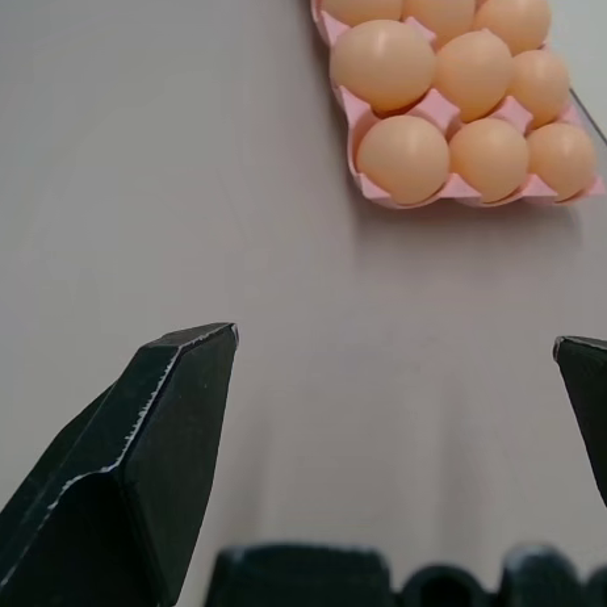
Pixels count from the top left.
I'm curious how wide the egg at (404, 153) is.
about 4.0 cm

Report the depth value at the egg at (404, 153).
about 22.0 cm

